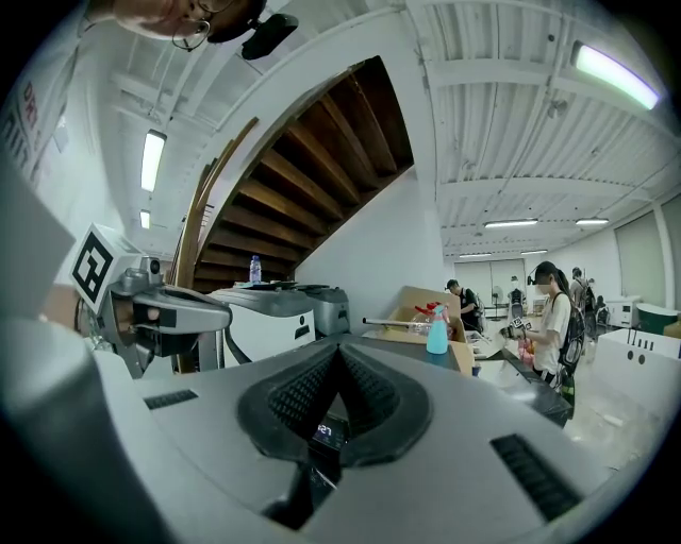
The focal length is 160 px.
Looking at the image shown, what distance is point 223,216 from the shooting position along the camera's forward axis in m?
1.091

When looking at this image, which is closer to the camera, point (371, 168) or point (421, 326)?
point (421, 326)

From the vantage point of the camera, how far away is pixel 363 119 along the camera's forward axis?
1.007m

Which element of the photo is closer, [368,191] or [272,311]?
[272,311]

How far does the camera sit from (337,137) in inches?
41.50

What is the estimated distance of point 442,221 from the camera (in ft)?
10.922

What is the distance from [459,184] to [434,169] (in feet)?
2.759

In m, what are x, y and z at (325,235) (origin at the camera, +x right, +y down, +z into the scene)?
(-0.198, -0.419, 2.013)

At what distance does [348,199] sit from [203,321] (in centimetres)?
182.0

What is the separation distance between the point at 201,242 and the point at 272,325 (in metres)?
1.169

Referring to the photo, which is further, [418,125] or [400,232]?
[400,232]

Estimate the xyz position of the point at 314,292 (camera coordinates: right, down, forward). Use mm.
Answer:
(-232, 216, 1397)

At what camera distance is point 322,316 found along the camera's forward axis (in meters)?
1.320

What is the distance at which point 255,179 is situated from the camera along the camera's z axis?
3.645ft

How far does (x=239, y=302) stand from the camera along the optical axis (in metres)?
0.694

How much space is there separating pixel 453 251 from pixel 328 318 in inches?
210.75

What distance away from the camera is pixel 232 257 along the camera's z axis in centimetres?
154.6

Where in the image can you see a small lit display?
(328, 432)
